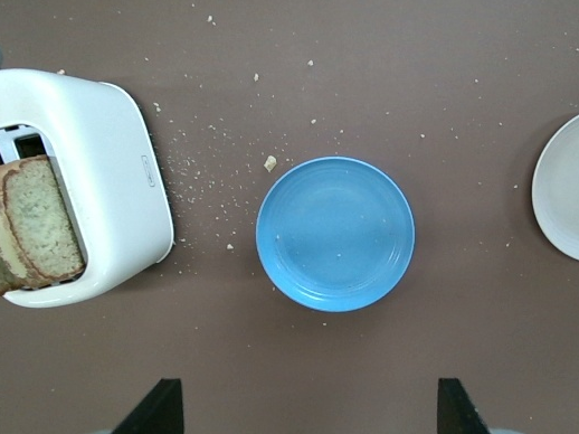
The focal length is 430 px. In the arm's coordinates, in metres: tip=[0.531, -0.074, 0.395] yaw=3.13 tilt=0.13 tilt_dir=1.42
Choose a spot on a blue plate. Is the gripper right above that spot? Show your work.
Blue plate: at (333, 225)
Going straight down, the gripper lands at: (336, 206)
Gap right in the image ≈ -0.005 m
Gap up in the image ≈ -0.025 m
Image right, in the arm's axes = (cos(yaw), sin(yaw)) = (cos(3.13), sin(3.13)) = (-1.000, 0.012)
Image up, in the arm's axes = (-sin(yaw), cos(yaw)) = (-0.012, -1.000)
Move = gap right × image right + gap up × image up = -0.005 × (-1.000, 0.012) + (-0.025) × (-0.012, -1.000) = (0.005, 0.025) m
Goal = tip + move = (0.531, -0.074) + (0.005, 0.025) = (0.536, -0.049) m
Distance to move = √(0.005² + 0.025²) = 0.025 m
Lined up (within 0.02 m)? 0.025 ≥ 0.02, so no
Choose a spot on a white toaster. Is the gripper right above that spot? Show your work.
White toaster: at (85, 123)
Going straight down, the gripper lands at: (336, 206)
Gap right in the image ≈ -0.233 m
Gap up in the image ≈ 0.105 m
Image right, in the arm's axes = (cos(yaw), sin(yaw)) = (cos(3.13), sin(3.13)) = (-1.000, 0.012)
Image up, in the arm's axes = (-sin(yaw), cos(yaw)) = (-0.012, -1.000)
Move = gap right × image right + gap up × image up = -0.233 × (-1.000, 0.012) + 0.105 × (-0.012, -1.000) = (0.232, -0.108) m
Goal = tip + move = (0.531, -0.074) + (0.232, -0.108) = (0.763, -0.182) m
Distance to move = √(0.232² + (-0.108)²) = 0.256 m
Lined up (within 0.02 m)? 0.256 ≥ 0.02, so no
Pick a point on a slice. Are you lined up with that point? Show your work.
Slice: at (20, 201)
Going straight down, the gripper lands at: (336, 206)
Gap right in the image ≈ -0.268 m
Gap up in the image ≈ 0.040 m
Image right, in the arm's axes = (cos(yaw), sin(yaw)) = (cos(3.13), sin(3.13)) = (-1.000, 0.012)
Image up, in the arm's axes = (-sin(yaw), cos(yaw)) = (-0.012, -1.000)
Move = gap right × image right + gap up × image up = -0.268 × (-1.000, 0.012) + 0.040 × (-0.012, -1.000) = (0.268, -0.043) m
Goal = tip + move = (0.531, -0.074) + (0.268, -0.043) = (0.799, -0.117) m
Distance to move = √(0.268² + (-0.043)²) = 0.271 m
Lined up (within 0.02 m)? 0.271 ≥ 0.02, so no
